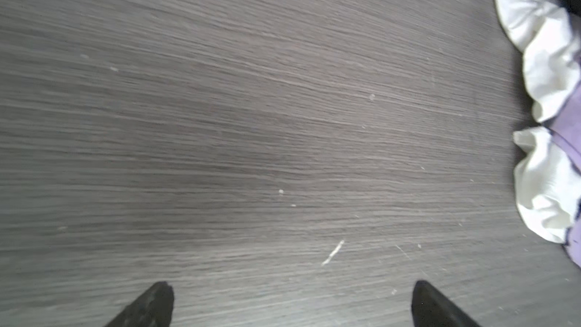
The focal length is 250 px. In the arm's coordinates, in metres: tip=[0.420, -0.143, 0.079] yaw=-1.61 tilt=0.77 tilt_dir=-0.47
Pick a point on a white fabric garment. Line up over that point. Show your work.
White fabric garment: pixel (549, 185)
Going straight down, the gripper lands at: (246, 268)
Error right in the picture ≈ 0.286 m
Error up in the picture ≈ 0.052 m
Picture right, in the arm's axes = (cos(yaw), sin(yaw)) = (cos(-1.61), sin(-1.61)) = (-0.039, -0.999)
Picture up, in the arm's axes = (-sin(yaw), cos(yaw)) = (0.999, -0.039)
Move = error right · picture right + error up · picture up = 0.286 · (-0.039, -0.999) + 0.052 · (0.999, -0.039) = (0.041, -0.288) m
New position = tip + move = (0.420, -0.143) + (0.041, -0.288) = (0.461, -0.431) m
Length of the move = √(0.041² + (-0.288)²) = 0.291 m
Already lined up (within 0.02 m)? 0.291 ≥ 0.02, so no
